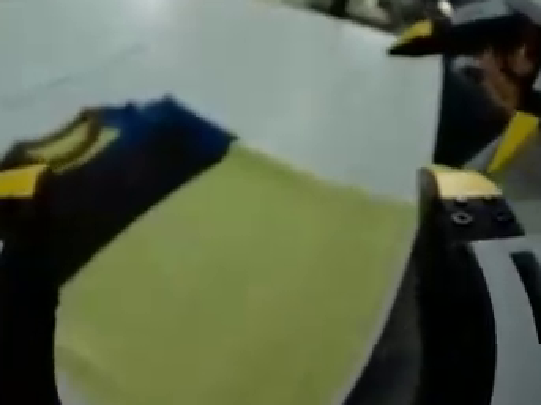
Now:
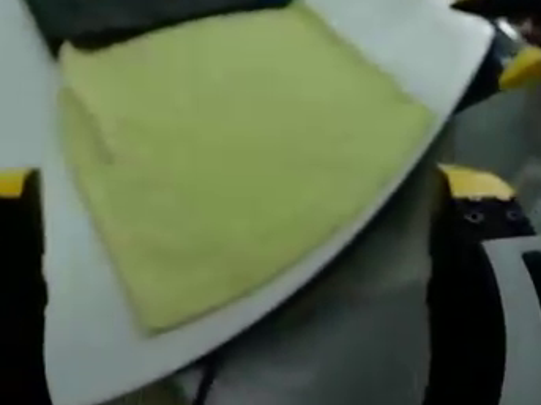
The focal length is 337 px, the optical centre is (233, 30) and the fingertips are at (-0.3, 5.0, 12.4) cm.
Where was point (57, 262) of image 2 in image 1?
out of view
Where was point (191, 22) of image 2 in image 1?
[135, 222]
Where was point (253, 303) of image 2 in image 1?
out of view
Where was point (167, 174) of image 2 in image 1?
[168, 390]
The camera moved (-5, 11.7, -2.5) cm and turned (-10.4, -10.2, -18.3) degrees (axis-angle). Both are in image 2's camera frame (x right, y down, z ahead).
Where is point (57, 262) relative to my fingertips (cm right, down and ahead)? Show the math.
In image 1: out of view, so can't triangulate
Estimated depth: about 14.8 cm
Right of the camera: about -10.7 cm
Down from the camera: about 14.2 cm
Offset = (right, down, depth) - fingertips = (-10.7, 14.2, 14.8) - (-0.3, 5.0, 12.4) = (-10.4, 9.2, 2.4) cm
Between the fingers? no
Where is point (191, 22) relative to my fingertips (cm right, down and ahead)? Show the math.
In image 1: (135, 222)
Lens distortion: too large to triangulate
Estimated depth: about 37.3 cm
Right of the camera = (x - centre x) * depth / focal length = (191 - 233) * 37.3 / 337 = -4.6 cm
Down from the camera = (y - centre y) * depth / focal length = (22 - 30) * 37.3 / 337 = -0.9 cm
Offset = (right, down, depth) - fingertips = (-4.6, -0.9, 37.3) - (-0.3, 5.0, 12.4) = (-4.3, -5.9, 24.9) cm
Between the fingers? no
